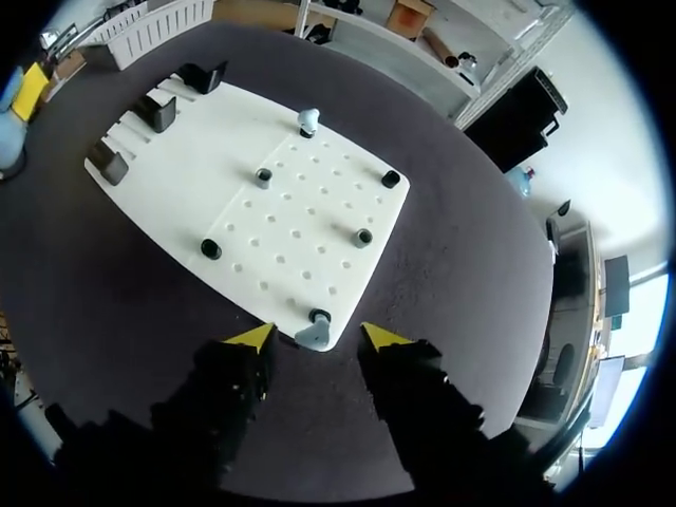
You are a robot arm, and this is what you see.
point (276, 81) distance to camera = 19.4 centimeters
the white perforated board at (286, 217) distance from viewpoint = 15.3 centimeters
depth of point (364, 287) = 16.1 centimeters
